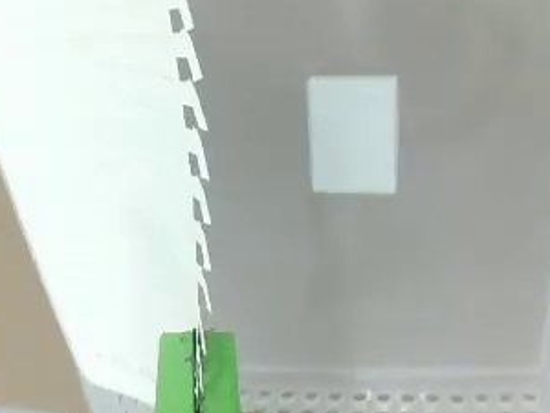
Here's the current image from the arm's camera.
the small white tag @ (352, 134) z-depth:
10.5 inches
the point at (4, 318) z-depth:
14.0 inches
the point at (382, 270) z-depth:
11.6 inches
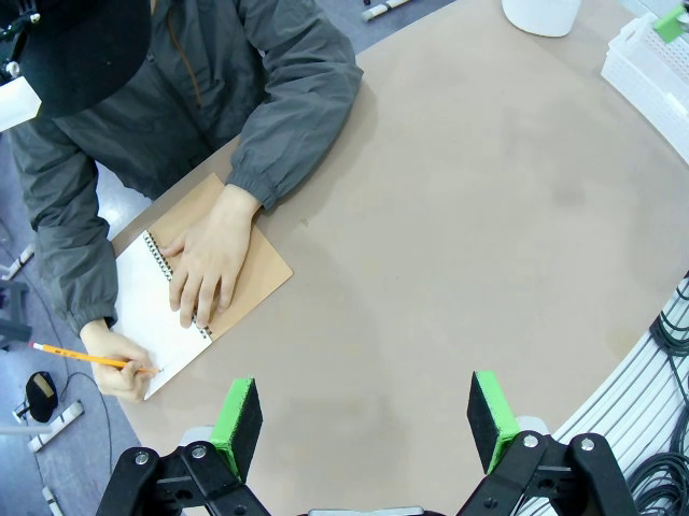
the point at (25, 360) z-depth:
59.4 inches
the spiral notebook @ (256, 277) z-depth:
19.5 inches
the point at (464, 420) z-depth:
16.2 inches
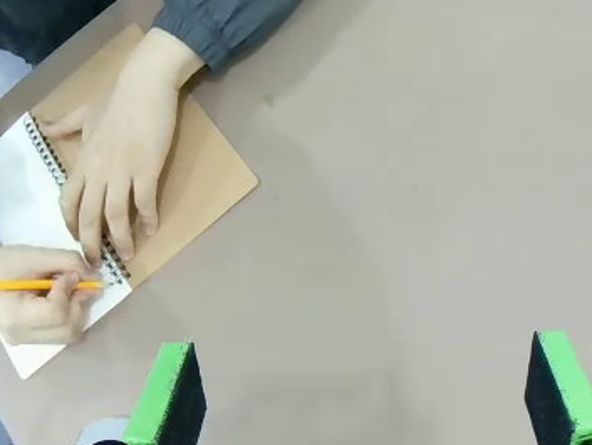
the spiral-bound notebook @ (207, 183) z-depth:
19.5 inches
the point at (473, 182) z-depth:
17.9 inches
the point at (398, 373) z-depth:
17.4 inches
